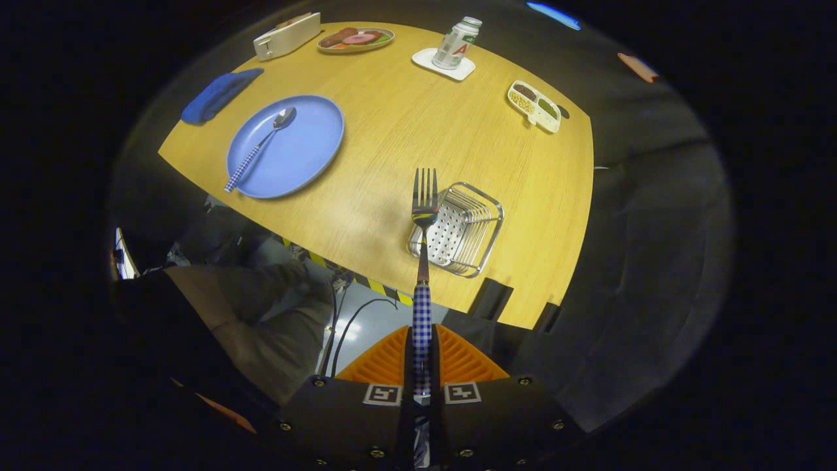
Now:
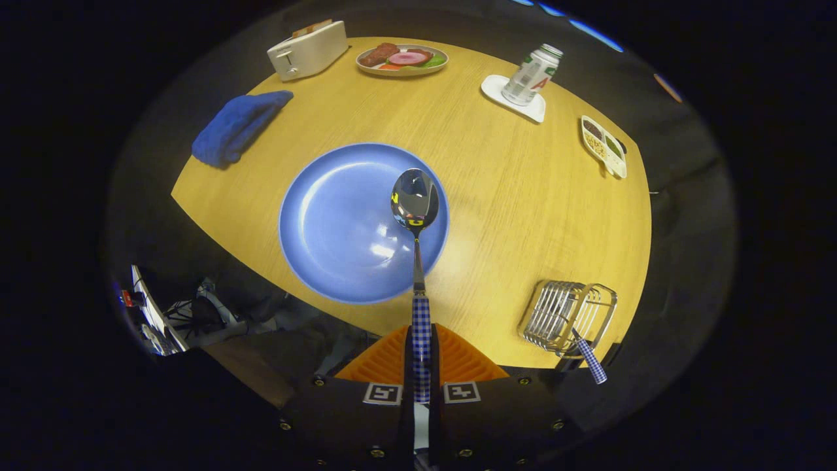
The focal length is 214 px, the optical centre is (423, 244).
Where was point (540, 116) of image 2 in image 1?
[462, 76]
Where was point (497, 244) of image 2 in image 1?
[389, 168]
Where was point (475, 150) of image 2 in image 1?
[385, 100]
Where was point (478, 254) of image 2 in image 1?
[369, 175]
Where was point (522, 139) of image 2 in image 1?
[435, 91]
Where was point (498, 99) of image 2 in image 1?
[426, 65]
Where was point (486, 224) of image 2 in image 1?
[381, 151]
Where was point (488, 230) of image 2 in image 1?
[381, 156]
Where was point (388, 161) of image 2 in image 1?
[311, 109]
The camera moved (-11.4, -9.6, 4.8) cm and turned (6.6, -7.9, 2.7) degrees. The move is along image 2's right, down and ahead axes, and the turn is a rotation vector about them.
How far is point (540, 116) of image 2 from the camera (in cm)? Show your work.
Match in image 1: (462, 76)
Lens distortion: too large to triangulate
Depth by eye ≈ 29.6 cm
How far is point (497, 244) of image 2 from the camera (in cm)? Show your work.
Match in image 1: (389, 168)
Lens distortion: too large to triangulate
Depth by eye ≈ 27.7 cm
